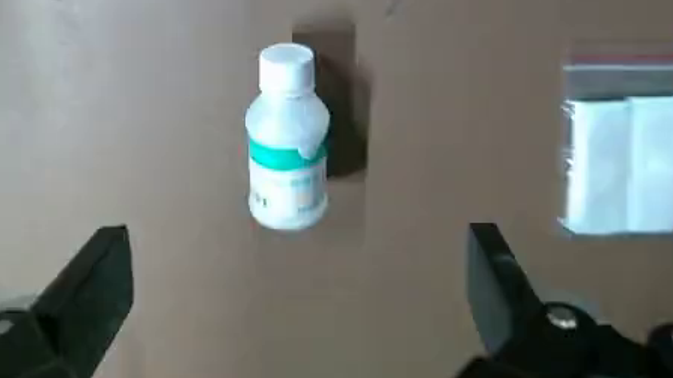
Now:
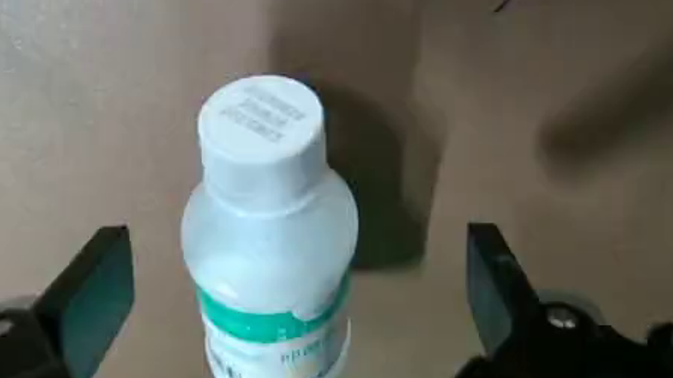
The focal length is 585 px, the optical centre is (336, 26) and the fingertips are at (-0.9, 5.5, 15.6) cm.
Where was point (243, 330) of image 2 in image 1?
[271, 162]
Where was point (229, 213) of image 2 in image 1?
[269, 95]
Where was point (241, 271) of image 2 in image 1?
[272, 125]
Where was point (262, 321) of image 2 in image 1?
[282, 154]
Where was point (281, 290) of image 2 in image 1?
[291, 134]
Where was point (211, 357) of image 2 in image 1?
[252, 197]
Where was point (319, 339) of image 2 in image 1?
[310, 177]
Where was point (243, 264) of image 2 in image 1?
[273, 121]
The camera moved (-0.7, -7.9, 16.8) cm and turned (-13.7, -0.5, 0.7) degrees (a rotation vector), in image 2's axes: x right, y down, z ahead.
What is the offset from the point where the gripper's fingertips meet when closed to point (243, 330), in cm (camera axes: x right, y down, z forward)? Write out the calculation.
Same point in image 1: (271, 162)
Lens distortion: small
Corrected for the turn = (271, 162) rotated by (13.7, 0.5, -0.7) degrees = (279, 20)
Shift in y = 20 − 330 = -310 px
Pixels from centre = 20 − 26 = -6 px
Depth = (focal length × move down − pixels from centre × move ahead) / shift = (585 × (-7.9) − (-6) × 16.8) / (-310) = (-4621.5 − (-100.8)) / (-310) = -4520.7 / (-310) = 14.6 cm
Right of the camera = (x − centre x) × depth / focal length = (243 − 336) × 14.6 / 585 = -2.3 cm
Down from the camera = (y − centre y) × depth / focal length = (330 − 26) × 14.6 / 585 = 7.6 cm
Offset = (right, down, depth) − fingertips = (-2.3, 7.6, 14.6) − (-0.9, 5.5, 15.6) = (-1.4, 2.1, -1.0) cm
If I closed now, would that point be between the fingertips? no
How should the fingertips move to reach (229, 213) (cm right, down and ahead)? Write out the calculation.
Same point in image 1: (269, 95)
Lens distortion: small
Corrected for the turn = (269, 95) rotated by (13.7, 0.5, -0.7) degrees = (274, -45)
Shift in y = -45 − 213 = -258 px
Pixels from centre = -45 − 26 = -71 px
Depth = (focal length × move down − pixels from centre × move ahead) / shift = (585 × (-7.9) − (-71) × 16.8) / (-258) = (-4621.5 − (-1192.8)) / (-258) = -3428.7 / (-258) = 13.3 cm
Right of the camera = (x − centre x) × depth / focal length = (229 − 336) × 13.3 / 585 = -2.4 cm
Down from the camera = (y − centre y) × depth / focal length = (213 − 26) × 13.3 / 585 = 4.3 cm
Offset = (right, down, depth) − fingertips = (-2.4, 4.3, 13.3) − (-0.9, 5.5, 15.6) = (-1.5, -1.2, -2.3) cm
If I closed now, would that point be between the fingertips? maybe
